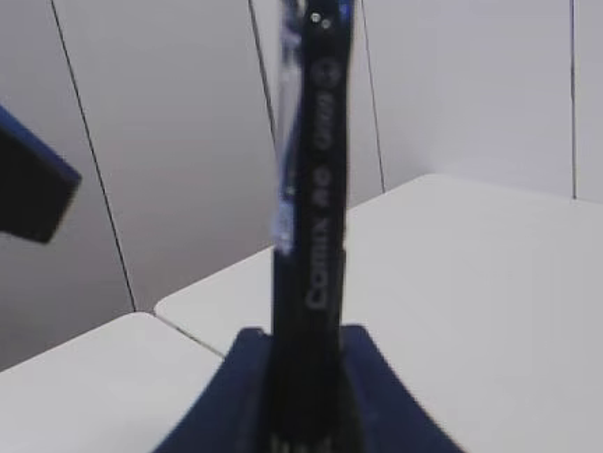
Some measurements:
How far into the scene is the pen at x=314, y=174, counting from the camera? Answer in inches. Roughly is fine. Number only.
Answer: 4
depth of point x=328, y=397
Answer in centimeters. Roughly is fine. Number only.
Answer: 10
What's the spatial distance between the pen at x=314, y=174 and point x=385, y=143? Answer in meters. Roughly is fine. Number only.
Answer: 1.32
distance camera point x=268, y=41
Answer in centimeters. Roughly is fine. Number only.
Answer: 155
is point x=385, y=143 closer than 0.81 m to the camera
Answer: no
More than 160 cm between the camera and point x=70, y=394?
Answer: no
